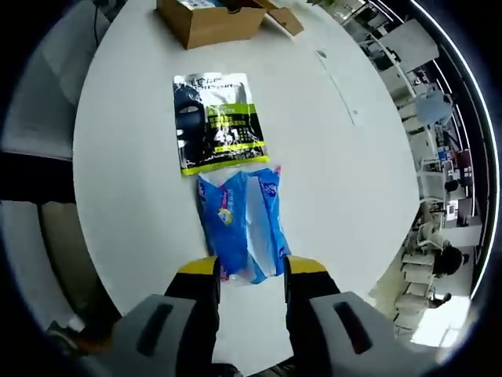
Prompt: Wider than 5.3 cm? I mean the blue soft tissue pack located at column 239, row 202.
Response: yes

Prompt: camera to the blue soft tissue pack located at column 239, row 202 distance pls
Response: 0.161 m

